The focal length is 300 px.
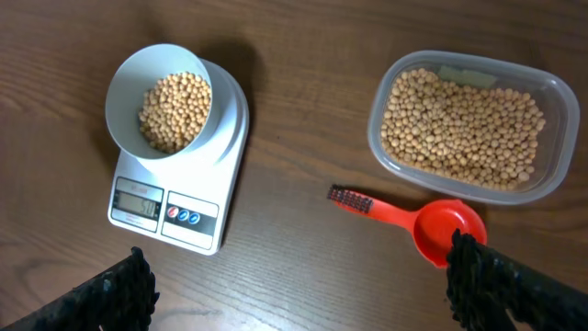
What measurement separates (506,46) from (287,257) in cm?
33.7

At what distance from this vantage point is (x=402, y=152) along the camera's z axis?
274mm

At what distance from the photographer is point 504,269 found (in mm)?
73

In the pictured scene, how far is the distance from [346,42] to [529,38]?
0.194 metres

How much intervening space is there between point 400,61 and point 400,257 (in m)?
0.202

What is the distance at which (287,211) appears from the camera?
348 mm

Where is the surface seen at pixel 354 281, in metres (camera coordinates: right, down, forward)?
(0.070, 0.130, 0.327)

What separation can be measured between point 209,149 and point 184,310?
0.200 m

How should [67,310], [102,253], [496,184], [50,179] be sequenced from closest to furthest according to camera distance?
1. [67,310]
2. [496,184]
3. [102,253]
4. [50,179]

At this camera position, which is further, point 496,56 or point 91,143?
point 91,143

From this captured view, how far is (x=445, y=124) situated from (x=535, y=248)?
0.161 m

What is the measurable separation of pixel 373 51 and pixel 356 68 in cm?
2.8

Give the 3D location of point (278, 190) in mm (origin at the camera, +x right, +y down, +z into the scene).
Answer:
(-14, 32, 352)

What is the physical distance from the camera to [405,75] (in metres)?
0.276

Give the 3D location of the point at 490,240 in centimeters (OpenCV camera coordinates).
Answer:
(20.7, 7.9, 30.7)

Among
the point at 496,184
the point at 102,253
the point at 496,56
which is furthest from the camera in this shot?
the point at 102,253

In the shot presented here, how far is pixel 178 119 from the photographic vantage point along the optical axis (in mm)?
323

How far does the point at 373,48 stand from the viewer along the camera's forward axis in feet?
1.139

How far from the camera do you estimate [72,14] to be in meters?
0.432

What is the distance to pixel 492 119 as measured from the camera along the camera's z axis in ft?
0.902

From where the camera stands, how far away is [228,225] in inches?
14.14

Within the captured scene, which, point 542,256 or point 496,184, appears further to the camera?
point 542,256

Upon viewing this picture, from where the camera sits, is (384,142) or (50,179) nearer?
(384,142)
